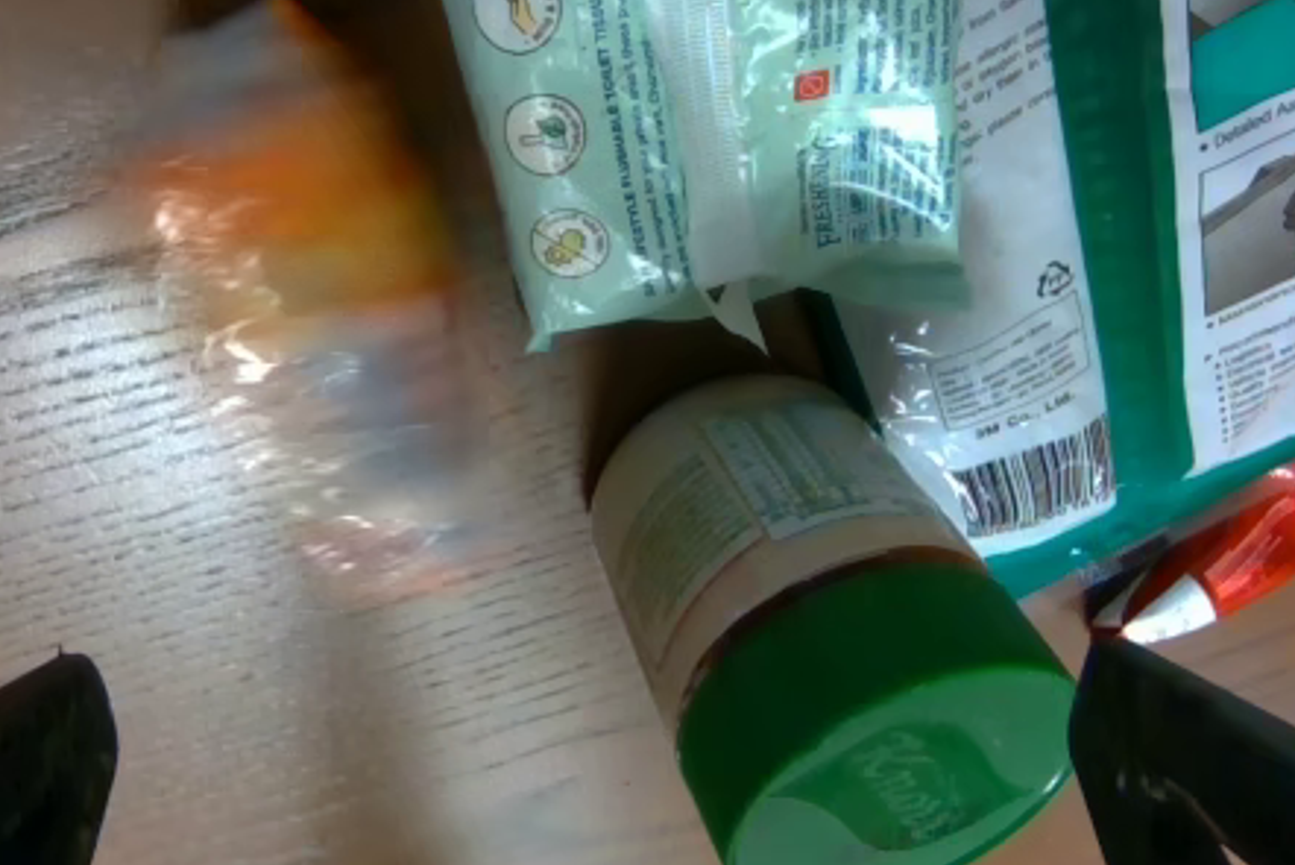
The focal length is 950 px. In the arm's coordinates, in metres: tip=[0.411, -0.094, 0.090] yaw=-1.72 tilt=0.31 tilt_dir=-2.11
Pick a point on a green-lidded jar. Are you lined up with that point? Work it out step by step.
Green-lidded jar: at (859, 681)
Going straight down, the gripper lands at: (426, 304)
Gap right in the image ≈ 0.050 m
Gap up in the image ≈ -0.033 m
Image right, in the arm's axes = (cos(yaw), sin(yaw)) = (cos(-1.72), sin(-1.72)) = (-0.149, -0.989)
Image up, in the arm's axes = (-sin(yaw), cos(yaw)) = (0.989, -0.149)
Move = gap right · image right + gap up · image up = 0.050 · (-0.149, -0.989) + (-0.033) · (0.989, -0.149) = (-0.040, -0.045) m
Target = tip + move = (0.411, -0.094) + (-0.040, -0.045) = (0.371, -0.139) m
Length of the move = √((-0.040)² + (-0.045)²) = 0.060 m
Lined up (within 0.02 m)? 0.060 ≥ 0.02, so no
